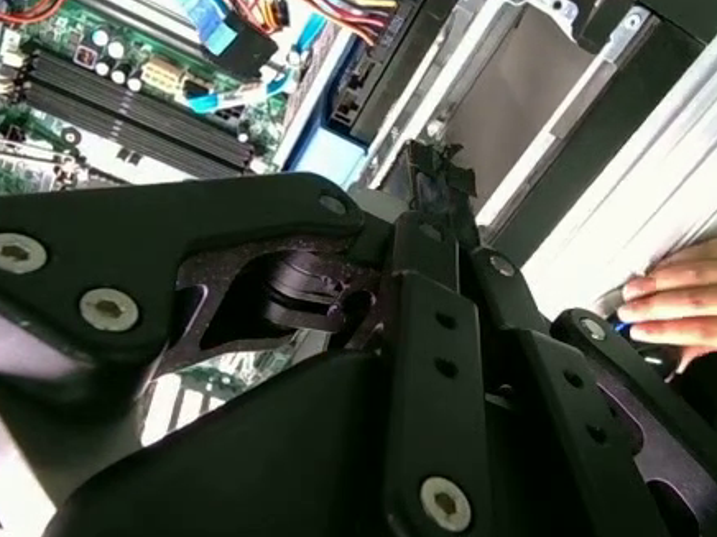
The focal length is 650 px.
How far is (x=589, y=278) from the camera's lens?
1.596ft

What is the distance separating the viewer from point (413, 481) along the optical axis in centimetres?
6.6

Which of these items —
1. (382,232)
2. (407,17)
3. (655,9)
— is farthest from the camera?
(407,17)

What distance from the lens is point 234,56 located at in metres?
0.166

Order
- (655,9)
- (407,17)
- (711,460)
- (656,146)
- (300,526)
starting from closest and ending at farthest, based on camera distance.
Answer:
(300,526), (711,460), (655,9), (407,17), (656,146)

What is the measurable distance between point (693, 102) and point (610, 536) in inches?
15.85

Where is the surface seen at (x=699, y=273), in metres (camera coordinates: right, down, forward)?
(0.238, 0.004, 0.441)

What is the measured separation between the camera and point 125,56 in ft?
1.186

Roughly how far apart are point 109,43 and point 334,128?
18.3cm

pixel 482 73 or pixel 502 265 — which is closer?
pixel 502 265

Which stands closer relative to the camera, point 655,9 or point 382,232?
point 382,232

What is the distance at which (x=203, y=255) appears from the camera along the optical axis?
0.090m

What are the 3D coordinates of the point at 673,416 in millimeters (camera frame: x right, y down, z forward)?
(52, 24, 105)

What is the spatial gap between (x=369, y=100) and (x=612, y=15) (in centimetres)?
8.8

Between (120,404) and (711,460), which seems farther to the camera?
(711,460)

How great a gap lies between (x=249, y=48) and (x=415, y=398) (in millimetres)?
120

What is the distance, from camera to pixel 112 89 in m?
0.369

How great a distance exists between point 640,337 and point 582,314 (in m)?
0.375

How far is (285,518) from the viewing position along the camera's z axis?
0.065 meters

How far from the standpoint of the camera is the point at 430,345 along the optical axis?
3.41 inches

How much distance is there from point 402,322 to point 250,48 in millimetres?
106

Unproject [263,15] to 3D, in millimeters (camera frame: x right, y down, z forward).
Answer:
(-44, -119, 302)

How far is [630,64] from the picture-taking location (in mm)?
208
